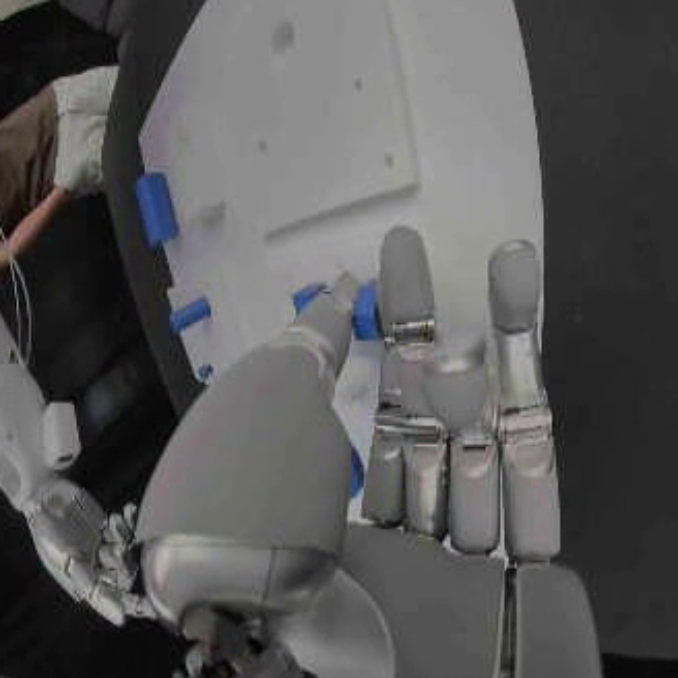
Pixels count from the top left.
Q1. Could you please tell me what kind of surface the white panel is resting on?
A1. A dark tabletop

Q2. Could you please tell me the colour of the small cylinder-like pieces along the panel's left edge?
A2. The small pieces along the left edge are blue.

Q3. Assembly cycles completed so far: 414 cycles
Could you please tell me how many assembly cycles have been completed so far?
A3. So far, 414 assembly cycles have been completed.

Q4. Is the gap between the camera and the spot at pixel 381,87 smaller than 54 mm? Return a boolean.
A4. False

Q5. In the actual world, the spot at pixel 213,147 is how far from the spot at pixel 331,56? Give it in millimeters.
A5. 116 mm.

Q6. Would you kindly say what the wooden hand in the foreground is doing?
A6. The hand is robotic, not wooden.

